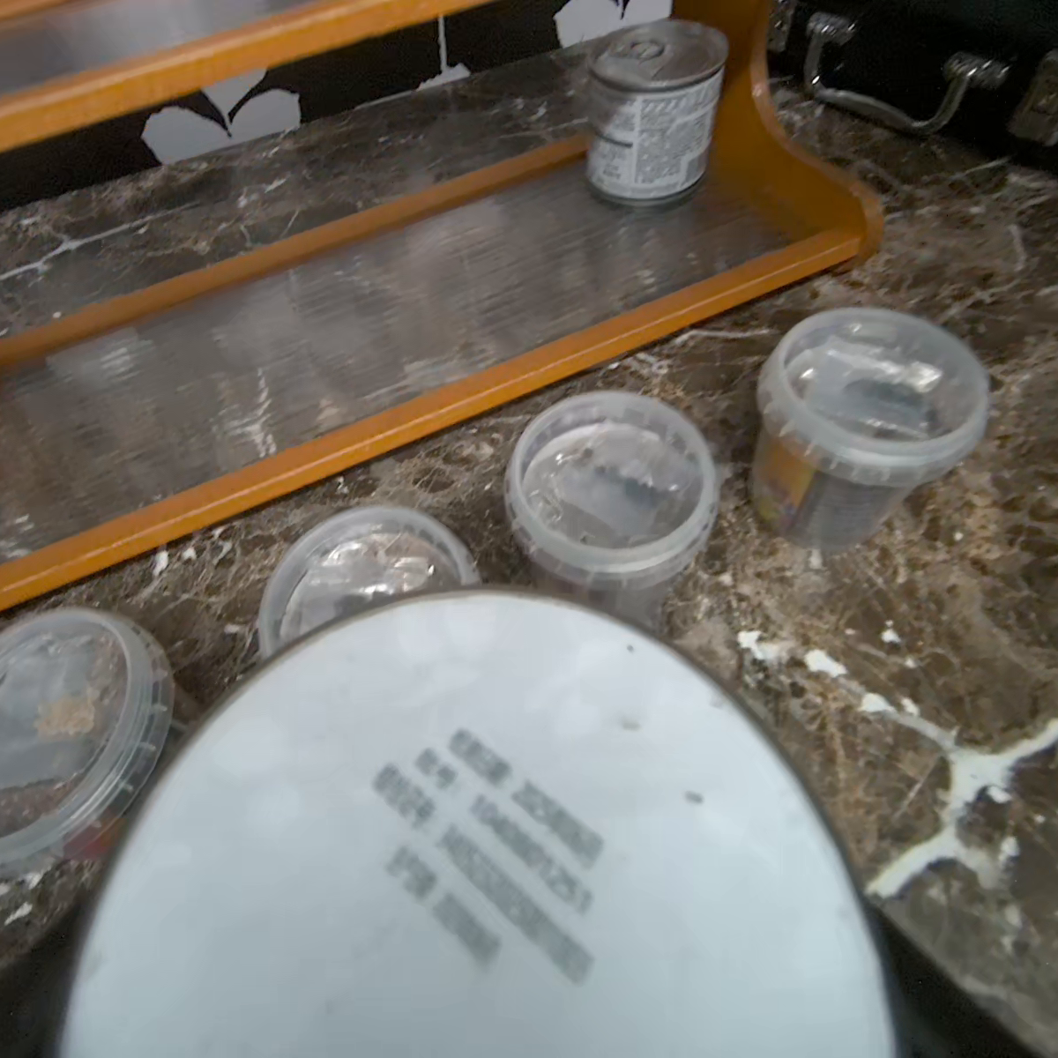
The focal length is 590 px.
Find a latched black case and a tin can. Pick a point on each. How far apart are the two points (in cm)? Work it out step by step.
Latched black case: pixel (1022, 81), depth ≈ 34.6 cm
Tin can: pixel (656, 112), depth ≈ 31.9 cm
Difference in the image plane ≈ 22.5 cm
Depth difference = 34.6 − 31.9 = 2.7 cm
Distance = √(difference in the image plane² + depth difference²) = √(22.5² + 2.7²) = 22.7 cm
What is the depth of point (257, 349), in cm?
35.3
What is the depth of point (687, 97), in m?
0.315
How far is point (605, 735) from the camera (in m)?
0.075
